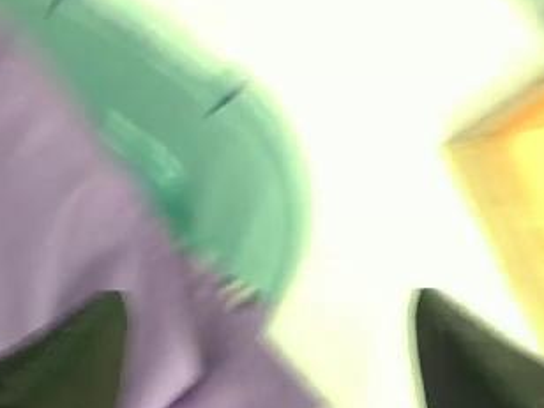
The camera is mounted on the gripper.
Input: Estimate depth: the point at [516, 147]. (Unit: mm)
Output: 567
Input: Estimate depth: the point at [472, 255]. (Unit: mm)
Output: 543
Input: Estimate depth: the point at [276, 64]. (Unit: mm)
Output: 487
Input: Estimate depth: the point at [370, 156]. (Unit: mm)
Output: 512
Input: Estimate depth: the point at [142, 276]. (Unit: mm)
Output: 303
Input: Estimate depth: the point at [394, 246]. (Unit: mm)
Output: 513
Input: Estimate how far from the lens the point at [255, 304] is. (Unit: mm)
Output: 331
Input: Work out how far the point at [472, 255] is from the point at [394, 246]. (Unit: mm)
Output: 74
